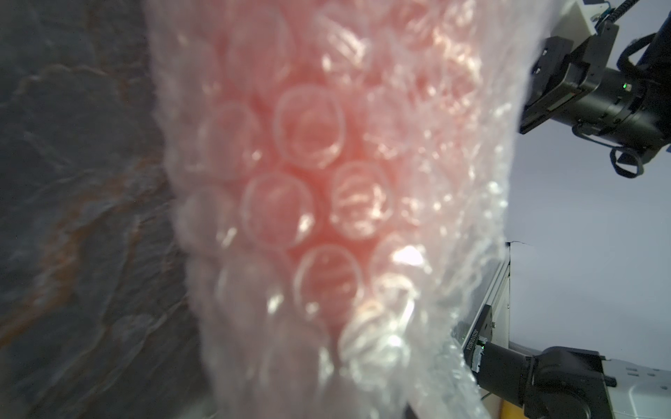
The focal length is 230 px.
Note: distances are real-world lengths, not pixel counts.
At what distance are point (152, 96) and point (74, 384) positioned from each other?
0.271ft

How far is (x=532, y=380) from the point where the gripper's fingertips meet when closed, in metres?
0.343

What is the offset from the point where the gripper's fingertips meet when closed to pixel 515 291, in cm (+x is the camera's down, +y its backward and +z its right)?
(15.3, -50.5, 45.7)

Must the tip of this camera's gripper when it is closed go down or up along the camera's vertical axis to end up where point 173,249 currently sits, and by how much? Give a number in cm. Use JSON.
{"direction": "up", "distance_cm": 3.6}

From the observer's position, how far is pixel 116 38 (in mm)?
69

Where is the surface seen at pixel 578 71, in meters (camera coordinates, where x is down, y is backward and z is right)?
(-0.107, -0.198, 0.204)

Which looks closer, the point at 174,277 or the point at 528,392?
the point at 174,277

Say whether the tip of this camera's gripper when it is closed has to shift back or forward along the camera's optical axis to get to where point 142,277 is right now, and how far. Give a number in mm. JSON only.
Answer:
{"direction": "back", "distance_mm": 19}

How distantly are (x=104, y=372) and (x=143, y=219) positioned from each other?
0.145ft

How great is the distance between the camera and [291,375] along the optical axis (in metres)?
0.064

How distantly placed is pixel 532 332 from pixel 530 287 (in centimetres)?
15.2

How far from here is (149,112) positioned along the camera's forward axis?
75mm

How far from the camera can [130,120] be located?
72 millimetres

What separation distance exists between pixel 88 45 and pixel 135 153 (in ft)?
0.093

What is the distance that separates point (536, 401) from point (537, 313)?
424mm

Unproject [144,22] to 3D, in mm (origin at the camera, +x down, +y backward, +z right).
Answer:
(-54, -74, -60)

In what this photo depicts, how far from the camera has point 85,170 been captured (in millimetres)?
66

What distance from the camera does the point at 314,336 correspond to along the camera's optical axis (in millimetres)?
64

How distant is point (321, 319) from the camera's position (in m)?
0.064

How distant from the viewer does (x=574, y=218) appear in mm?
474

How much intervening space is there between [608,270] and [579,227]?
0.370 ft

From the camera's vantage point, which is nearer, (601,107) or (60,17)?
(60,17)

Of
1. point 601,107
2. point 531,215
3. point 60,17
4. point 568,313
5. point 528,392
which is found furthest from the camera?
point 568,313

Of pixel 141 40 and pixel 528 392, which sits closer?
pixel 141 40

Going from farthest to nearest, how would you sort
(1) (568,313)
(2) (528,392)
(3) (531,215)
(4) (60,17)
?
(1) (568,313), (3) (531,215), (2) (528,392), (4) (60,17)

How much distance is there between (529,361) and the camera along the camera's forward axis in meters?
0.305

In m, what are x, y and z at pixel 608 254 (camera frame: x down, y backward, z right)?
(0.091, -0.476, 0.553)
